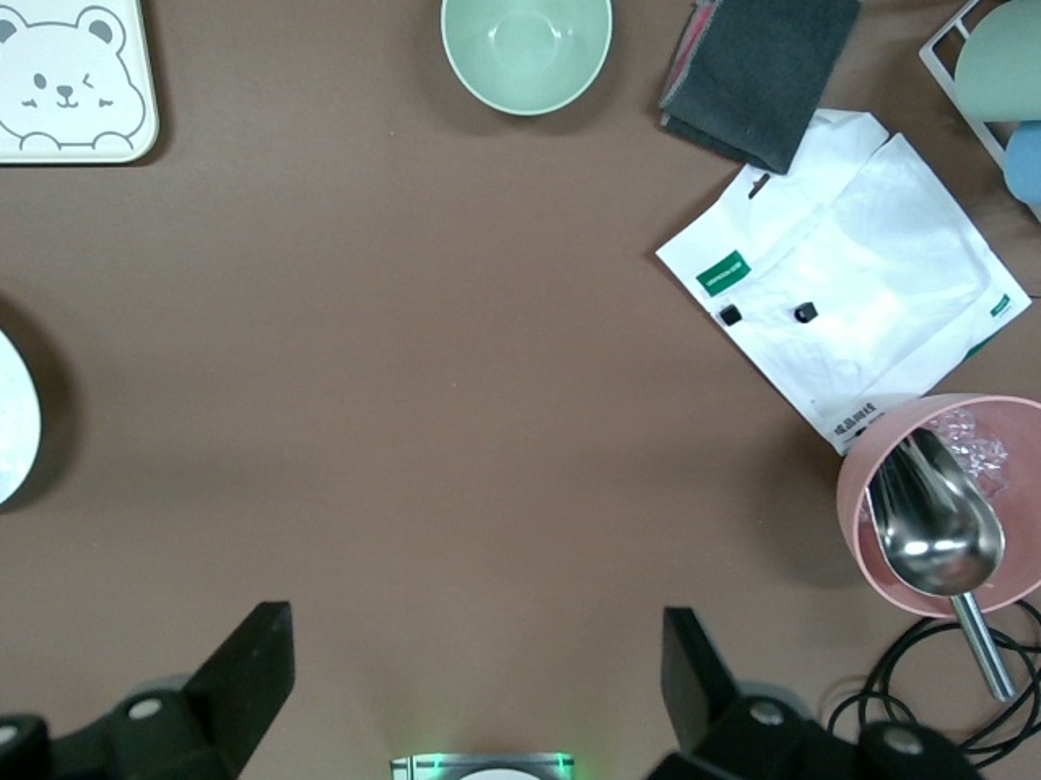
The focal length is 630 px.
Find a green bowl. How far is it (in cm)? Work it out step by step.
Position in the image: (526, 56)
Opposite edges: (448, 57), (605, 57)
Span in pixels = 605 - 448 = 157 px
Actual span ≈ 11.4 cm
Distance from the camera = focal length · actual span / span in pixels = 630 · 11.4 / 157 = 45.7 cm
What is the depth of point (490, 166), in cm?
51.1
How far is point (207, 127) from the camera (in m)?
0.496
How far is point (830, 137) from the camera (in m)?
0.509
